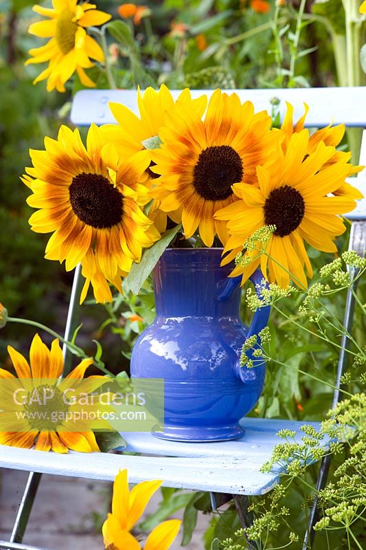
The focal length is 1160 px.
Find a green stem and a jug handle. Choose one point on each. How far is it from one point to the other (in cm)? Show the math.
Green stem: pixel (310, 331), depth ~ 121.7 cm
Jug handle: pixel (256, 319), depth ~ 129.1 cm
Offset across the image ~ 5.3 cm
Depth offset = 129.1 - 121.7 = 7.4 cm
Total distance = sqrt(offset across the image**2 + depth offset**2) = sqrt(5.3**2 + 7.4**2) = 9.1 cm
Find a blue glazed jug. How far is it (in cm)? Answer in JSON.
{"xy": [200, 347], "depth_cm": 130.8}
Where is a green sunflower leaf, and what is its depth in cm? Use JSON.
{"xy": [149, 260], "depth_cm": 126.2}
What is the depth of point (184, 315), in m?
1.340
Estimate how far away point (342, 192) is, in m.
1.281
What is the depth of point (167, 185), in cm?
122.8
